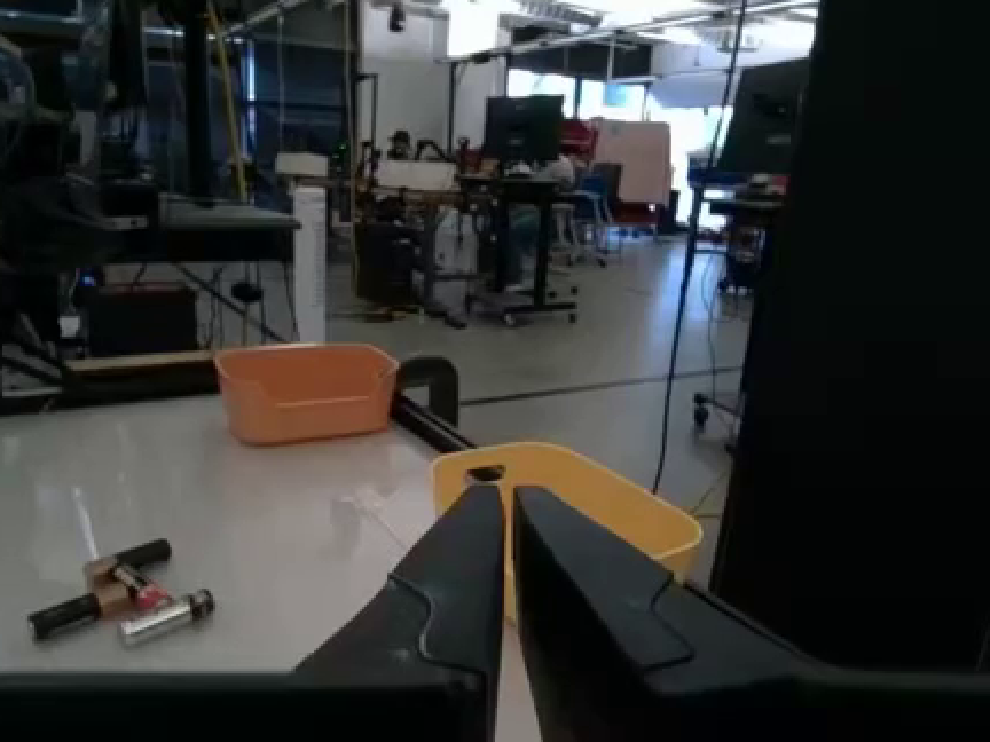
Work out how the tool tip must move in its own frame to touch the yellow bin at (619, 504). 10.2 cm to the right, 16.4 cm down and 29.7 cm forward
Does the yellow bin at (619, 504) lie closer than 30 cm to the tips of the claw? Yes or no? No
